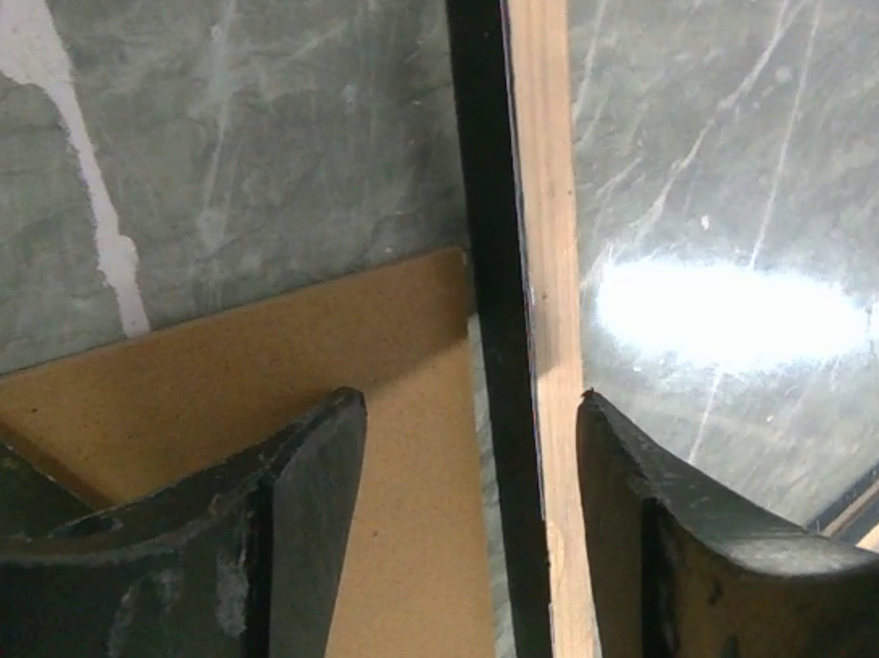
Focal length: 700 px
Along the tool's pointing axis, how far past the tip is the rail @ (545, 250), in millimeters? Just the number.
26
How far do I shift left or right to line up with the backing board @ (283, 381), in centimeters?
3.7 to the left
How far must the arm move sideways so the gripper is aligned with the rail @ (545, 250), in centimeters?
1.7 to the right
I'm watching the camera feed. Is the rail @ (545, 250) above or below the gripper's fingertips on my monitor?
above
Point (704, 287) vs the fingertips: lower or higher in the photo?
higher
